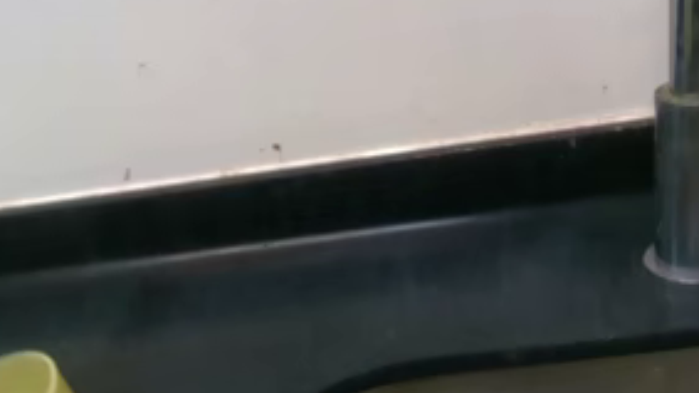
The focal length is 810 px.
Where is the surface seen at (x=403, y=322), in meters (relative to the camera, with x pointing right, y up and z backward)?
(0.027, -0.063, -0.405)

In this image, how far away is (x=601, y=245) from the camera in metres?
0.435

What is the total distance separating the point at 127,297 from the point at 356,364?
0.170 m

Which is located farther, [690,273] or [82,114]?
[82,114]

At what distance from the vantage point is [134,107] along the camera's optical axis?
0.493 m

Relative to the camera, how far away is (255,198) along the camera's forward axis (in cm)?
49.7

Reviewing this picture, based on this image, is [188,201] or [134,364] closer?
[134,364]

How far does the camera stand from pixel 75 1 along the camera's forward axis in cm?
46.9

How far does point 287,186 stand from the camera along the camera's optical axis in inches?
19.34

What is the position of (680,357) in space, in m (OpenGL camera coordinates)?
(0.148, -0.072, -0.358)

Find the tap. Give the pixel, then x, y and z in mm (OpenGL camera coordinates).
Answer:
[697,38], at (153, 70, -356)

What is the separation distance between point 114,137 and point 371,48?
0.552ft

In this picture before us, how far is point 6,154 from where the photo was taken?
513 millimetres

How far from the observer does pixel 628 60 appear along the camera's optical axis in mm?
459

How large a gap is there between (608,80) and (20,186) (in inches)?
14.53

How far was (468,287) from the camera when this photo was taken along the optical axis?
1.383 ft

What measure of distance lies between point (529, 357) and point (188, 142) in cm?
24.8

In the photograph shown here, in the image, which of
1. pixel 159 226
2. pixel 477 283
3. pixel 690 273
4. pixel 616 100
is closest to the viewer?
pixel 690 273
